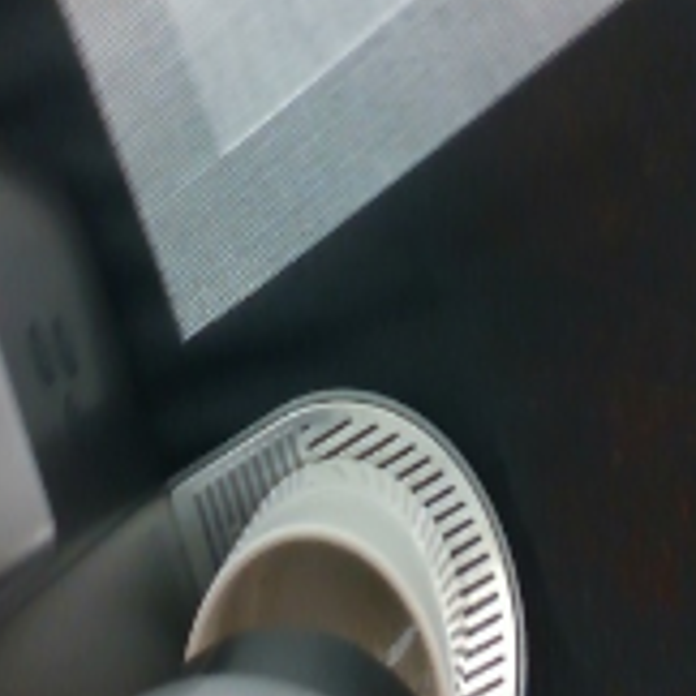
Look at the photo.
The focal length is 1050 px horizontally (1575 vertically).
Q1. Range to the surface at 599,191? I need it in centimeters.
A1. 44.8 centimeters

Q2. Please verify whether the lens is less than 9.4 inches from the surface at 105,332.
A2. no

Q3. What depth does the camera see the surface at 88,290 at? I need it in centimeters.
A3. 44.0 centimeters

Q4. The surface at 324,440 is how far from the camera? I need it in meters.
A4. 0.443 meters

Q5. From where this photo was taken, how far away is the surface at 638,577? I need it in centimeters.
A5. 45.3 centimeters

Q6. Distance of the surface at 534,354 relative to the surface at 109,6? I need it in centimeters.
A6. 21.3 centimeters

